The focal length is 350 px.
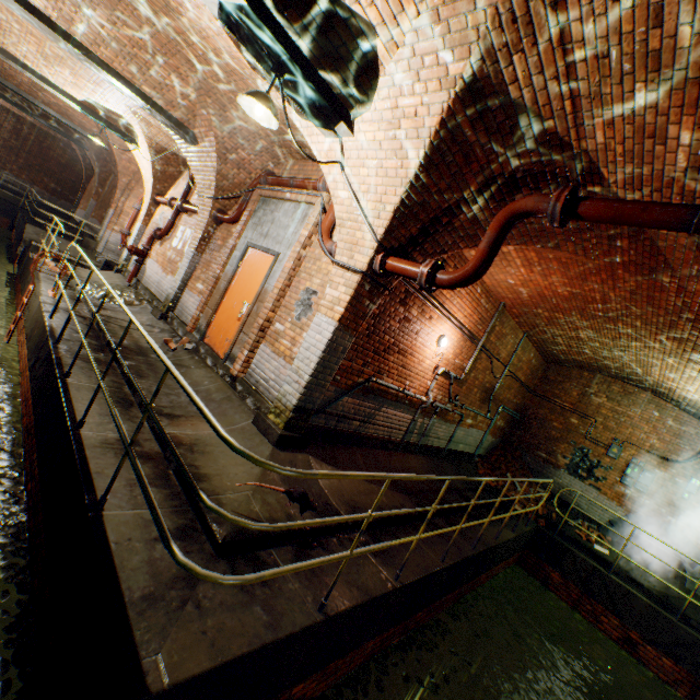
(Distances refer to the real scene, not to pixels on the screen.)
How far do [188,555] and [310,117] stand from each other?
4750 millimetres

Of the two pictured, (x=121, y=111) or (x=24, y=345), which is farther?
(x=121, y=111)

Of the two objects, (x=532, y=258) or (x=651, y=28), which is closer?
(x=651, y=28)

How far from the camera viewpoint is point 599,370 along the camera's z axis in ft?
35.3

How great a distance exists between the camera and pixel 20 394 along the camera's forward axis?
228 inches

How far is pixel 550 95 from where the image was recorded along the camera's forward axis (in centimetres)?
291

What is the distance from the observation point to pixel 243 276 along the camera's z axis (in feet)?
22.4

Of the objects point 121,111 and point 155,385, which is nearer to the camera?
point 155,385

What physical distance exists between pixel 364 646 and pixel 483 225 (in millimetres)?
5329

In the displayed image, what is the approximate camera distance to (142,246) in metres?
10.7

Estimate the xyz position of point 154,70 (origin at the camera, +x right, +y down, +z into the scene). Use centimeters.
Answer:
(-330, -473, 592)

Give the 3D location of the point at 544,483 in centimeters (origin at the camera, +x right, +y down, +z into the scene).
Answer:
(630, 435, 1135)

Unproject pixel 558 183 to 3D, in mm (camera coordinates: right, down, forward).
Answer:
(2271, -1818, 3814)

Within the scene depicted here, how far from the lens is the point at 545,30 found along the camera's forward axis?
2471 mm

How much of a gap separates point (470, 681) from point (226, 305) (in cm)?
1118

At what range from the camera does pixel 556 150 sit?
3414 millimetres

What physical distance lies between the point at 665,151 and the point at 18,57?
13308mm

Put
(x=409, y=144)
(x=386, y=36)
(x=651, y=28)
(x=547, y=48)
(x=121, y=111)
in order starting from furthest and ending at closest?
(x=121, y=111) → (x=409, y=144) → (x=386, y=36) → (x=547, y=48) → (x=651, y=28)

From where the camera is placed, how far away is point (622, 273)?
198 inches

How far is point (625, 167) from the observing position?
3.29m

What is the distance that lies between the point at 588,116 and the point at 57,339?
23.5 ft

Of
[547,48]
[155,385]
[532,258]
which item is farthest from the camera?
[532,258]

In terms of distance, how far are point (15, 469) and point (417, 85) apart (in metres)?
6.27
